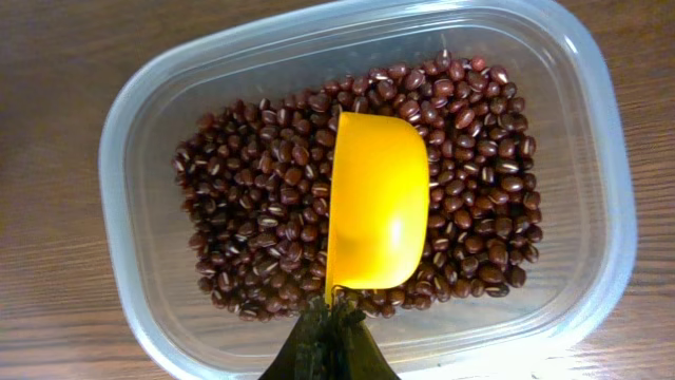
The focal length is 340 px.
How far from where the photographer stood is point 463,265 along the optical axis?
127mm

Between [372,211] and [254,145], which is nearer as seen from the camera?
[372,211]

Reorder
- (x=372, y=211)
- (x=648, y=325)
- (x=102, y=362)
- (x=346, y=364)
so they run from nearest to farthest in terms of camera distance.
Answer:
(x=346, y=364)
(x=372, y=211)
(x=648, y=325)
(x=102, y=362)

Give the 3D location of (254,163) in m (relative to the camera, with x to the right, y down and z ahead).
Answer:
(-0.032, -0.011, 0.138)

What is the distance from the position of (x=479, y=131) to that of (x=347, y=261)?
71 mm

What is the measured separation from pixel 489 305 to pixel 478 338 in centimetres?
1.8

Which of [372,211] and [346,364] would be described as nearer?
[346,364]

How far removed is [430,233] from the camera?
0.428 feet

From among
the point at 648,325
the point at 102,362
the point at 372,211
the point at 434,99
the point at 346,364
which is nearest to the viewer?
the point at 346,364

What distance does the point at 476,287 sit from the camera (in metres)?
0.126

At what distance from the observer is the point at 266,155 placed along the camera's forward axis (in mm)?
135

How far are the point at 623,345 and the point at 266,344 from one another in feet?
0.582

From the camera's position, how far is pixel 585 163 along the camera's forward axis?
16.6cm

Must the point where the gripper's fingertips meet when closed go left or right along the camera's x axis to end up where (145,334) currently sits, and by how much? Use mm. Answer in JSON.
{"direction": "left", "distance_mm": 61}

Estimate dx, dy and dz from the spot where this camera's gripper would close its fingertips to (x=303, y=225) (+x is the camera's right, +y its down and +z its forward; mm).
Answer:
(-12, -21, 38)

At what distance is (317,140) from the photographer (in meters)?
0.133

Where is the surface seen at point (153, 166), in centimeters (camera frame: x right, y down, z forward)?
(-10.0, -1.3, 18.8)

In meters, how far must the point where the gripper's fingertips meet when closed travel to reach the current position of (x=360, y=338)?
0.027

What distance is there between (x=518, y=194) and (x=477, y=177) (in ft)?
0.052

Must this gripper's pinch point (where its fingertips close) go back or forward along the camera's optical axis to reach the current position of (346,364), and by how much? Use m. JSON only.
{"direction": "back", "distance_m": 0.034}

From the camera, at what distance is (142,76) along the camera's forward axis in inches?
4.33

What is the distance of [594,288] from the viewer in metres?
0.158

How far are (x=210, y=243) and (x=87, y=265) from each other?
0.349ft

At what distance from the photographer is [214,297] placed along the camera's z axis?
0.438ft

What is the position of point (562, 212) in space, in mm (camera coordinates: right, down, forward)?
(112, 11, 167)

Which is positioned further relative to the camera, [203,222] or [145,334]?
[203,222]

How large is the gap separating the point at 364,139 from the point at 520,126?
0.204ft
